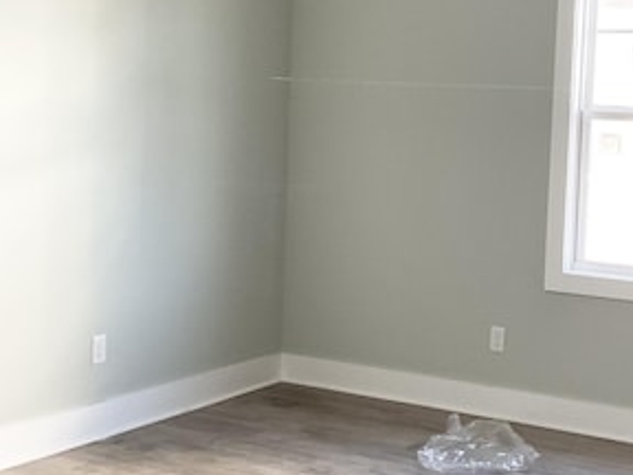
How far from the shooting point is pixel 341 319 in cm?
559

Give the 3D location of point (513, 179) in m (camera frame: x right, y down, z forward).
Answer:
(0.86, -0.26, 4.99)

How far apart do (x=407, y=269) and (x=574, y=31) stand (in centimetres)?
135

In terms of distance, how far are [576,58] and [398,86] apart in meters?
0.89

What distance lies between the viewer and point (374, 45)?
5352 mm

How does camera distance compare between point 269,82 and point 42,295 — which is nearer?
point 42,295

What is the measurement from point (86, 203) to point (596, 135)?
2.12 meters

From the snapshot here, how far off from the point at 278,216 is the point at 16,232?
1.56m

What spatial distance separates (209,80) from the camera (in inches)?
204

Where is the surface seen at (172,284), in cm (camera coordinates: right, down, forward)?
(-62, 20, 514)

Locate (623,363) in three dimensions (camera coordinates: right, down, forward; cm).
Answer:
(129, 53, 475)

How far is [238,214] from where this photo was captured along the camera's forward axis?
5440 millimetres

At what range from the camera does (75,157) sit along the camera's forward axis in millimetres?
4619

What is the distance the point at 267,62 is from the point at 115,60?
96 cm

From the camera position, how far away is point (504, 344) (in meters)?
5.08

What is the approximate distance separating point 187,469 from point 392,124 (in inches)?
72.8

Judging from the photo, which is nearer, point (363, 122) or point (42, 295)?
point (42, 295)

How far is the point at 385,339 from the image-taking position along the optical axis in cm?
544

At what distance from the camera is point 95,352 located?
4.80 m

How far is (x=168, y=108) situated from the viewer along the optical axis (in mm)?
4981
